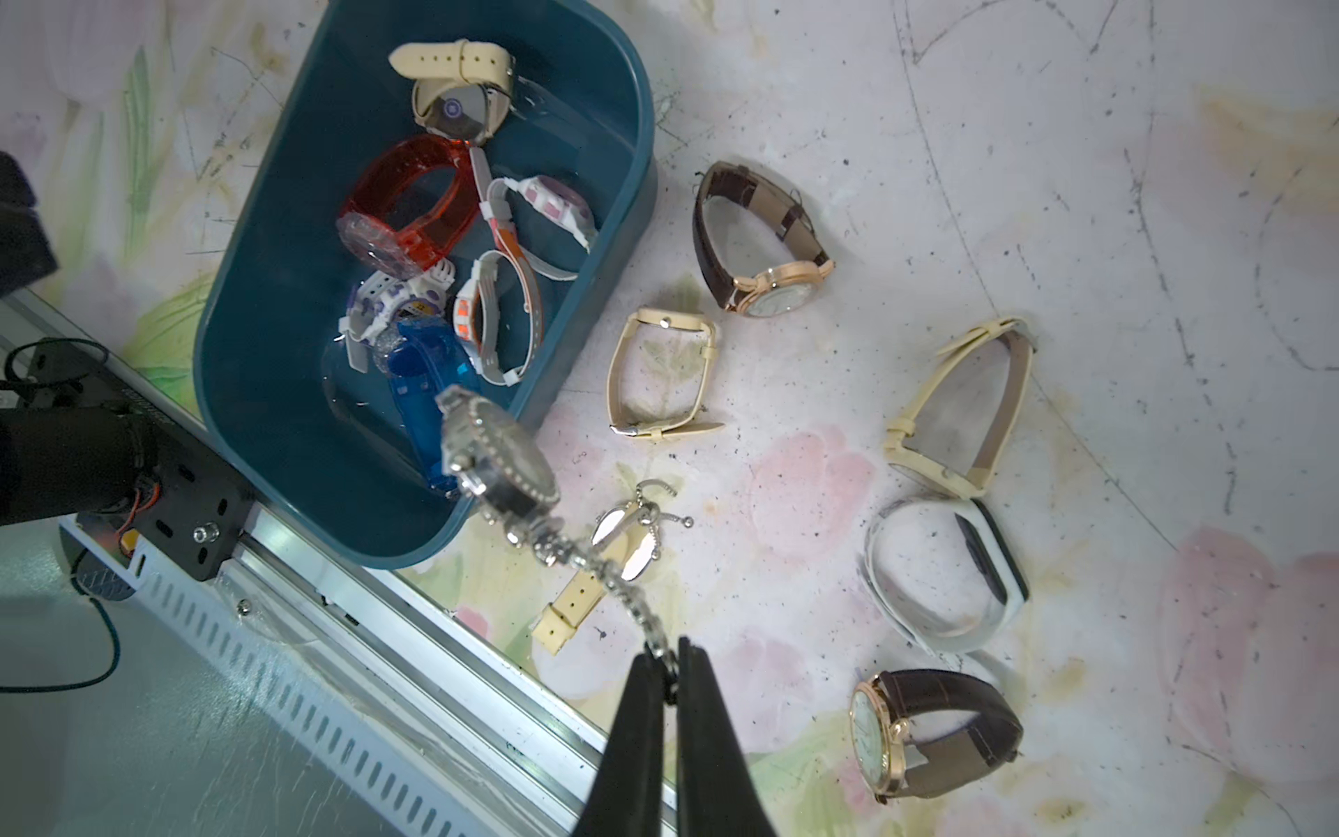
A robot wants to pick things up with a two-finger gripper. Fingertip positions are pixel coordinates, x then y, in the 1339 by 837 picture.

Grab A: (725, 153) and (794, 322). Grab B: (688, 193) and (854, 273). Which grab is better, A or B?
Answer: A

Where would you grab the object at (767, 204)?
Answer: [[738, 338], [746, 151]]

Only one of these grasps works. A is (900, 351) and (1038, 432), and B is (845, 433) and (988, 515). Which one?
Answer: A

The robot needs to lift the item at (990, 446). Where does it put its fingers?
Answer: [[893, 370], [1029, 428]]

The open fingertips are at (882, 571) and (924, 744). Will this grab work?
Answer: No

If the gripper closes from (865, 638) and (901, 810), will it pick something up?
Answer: Yes

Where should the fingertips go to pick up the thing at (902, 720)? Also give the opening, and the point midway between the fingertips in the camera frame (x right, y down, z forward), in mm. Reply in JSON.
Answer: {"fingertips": [[836, 757], [1022, 686]], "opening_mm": 90, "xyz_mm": [124, 138, 220]}

